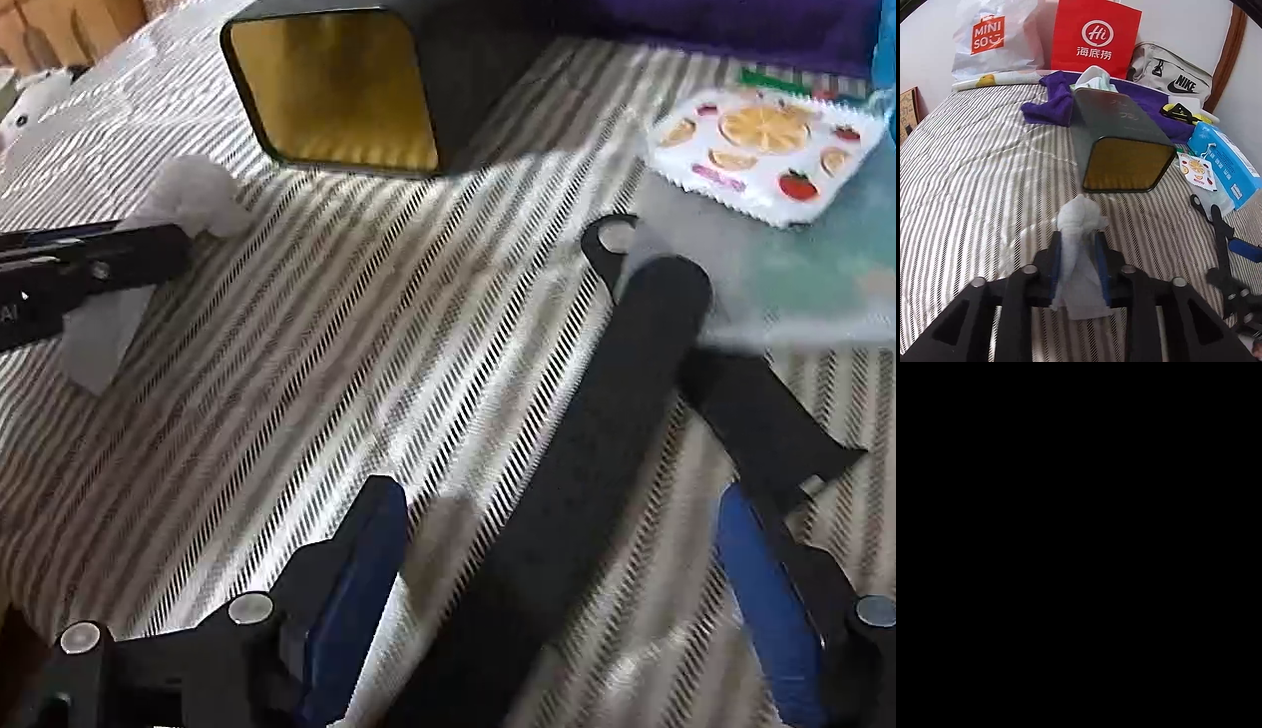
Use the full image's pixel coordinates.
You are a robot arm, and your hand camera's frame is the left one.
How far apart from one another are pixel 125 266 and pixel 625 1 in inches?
8.45

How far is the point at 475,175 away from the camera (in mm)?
192

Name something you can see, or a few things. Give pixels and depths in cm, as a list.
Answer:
- black strap [568,482]: 12.4 cm

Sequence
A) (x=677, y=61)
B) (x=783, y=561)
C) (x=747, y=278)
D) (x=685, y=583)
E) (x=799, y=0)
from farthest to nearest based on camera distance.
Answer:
1. (x=677, y=61)
2. (x=799, y=0)
3. (x=747, y=278)
4. (x=685, y=583)
5. (x=783, y=561)

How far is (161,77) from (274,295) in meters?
0.25

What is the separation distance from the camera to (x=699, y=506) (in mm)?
117

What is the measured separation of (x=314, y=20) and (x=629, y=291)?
122 millimetres

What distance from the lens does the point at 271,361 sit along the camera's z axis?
166mm

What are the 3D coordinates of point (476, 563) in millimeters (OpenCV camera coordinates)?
(5, 41, 122)

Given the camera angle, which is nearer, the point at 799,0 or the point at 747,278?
the point at 747,278

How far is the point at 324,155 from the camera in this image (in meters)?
0.21

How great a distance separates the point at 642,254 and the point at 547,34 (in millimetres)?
142

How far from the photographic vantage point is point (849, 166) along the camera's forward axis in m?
0.14

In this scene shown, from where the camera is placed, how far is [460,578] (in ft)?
0.40

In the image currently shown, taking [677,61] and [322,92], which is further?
[677,61]

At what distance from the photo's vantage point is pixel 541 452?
134mm

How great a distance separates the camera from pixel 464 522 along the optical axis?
0.13 metres

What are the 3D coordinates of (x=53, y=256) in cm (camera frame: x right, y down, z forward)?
(-10.9, -2.6, 14.0)
